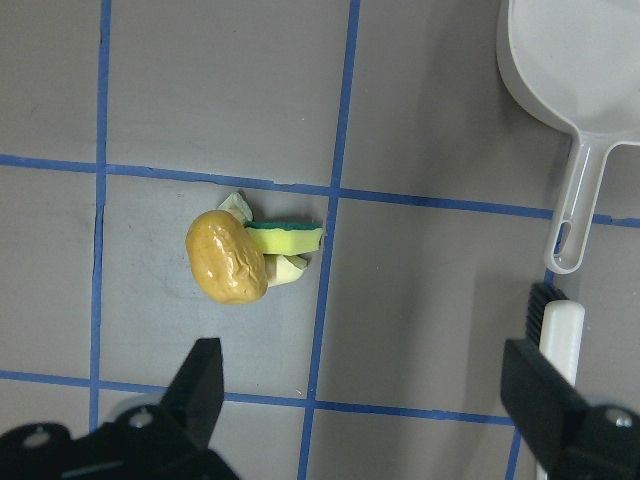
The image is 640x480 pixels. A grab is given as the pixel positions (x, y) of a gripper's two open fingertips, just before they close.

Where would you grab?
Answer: [[183, 241], [276, 269]]

